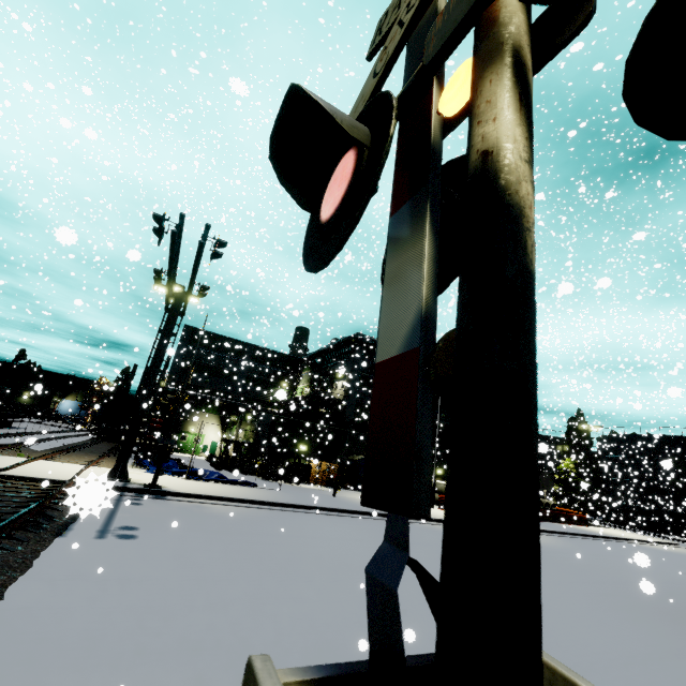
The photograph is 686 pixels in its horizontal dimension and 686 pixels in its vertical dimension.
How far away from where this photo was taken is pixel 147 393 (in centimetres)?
1538

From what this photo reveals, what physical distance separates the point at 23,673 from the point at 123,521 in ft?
22.3

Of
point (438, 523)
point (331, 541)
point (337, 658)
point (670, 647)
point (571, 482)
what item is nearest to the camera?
point (337, 658)

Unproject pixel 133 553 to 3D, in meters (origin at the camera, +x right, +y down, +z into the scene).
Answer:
(-4.47, 4.50, 7.32)

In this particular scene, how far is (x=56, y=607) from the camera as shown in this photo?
4832 millimetres

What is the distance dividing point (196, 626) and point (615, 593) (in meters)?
13.0

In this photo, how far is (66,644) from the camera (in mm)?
4105

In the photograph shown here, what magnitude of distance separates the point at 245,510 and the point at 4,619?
33.2ft

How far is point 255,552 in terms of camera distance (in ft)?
28.9

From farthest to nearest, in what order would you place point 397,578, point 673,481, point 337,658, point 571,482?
point 571,482 > point 673,481 > point 337,658 > point 397,578

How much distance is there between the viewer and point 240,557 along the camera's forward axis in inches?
324

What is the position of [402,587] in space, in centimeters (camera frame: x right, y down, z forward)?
(140, 575, 805)

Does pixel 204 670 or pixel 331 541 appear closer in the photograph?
pixel 204 670

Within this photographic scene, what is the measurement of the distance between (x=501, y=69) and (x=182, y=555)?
379 inches

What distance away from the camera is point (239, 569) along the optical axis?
7438mm

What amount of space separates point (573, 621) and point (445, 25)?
36.4ft

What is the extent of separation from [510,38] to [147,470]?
23.9 m

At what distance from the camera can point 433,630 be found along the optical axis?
6129mm

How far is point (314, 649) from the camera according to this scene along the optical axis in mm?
4895

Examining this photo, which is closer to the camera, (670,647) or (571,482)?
(670,647)

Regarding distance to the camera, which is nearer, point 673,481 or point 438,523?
point 438,523

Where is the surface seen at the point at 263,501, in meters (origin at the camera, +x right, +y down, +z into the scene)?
(-3.58, 7.10, 15.40)

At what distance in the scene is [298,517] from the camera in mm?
14523
